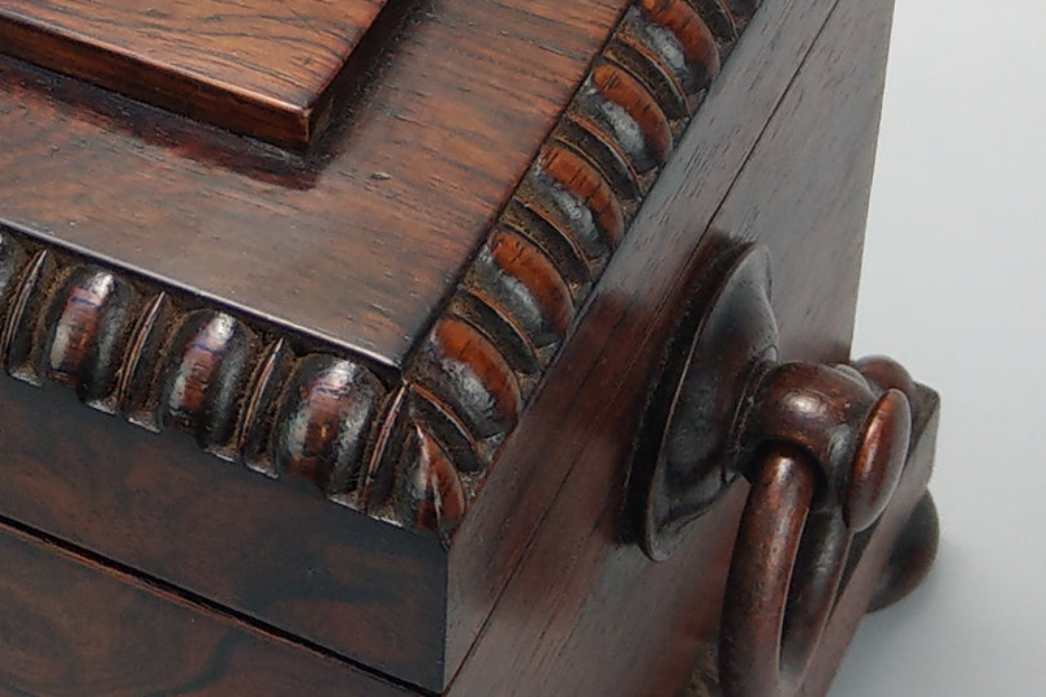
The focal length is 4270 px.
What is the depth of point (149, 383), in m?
0.619
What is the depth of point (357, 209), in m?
0.630
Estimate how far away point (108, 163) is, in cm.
63.7
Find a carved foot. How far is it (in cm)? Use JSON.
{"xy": [909, 554], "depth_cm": 82.9}
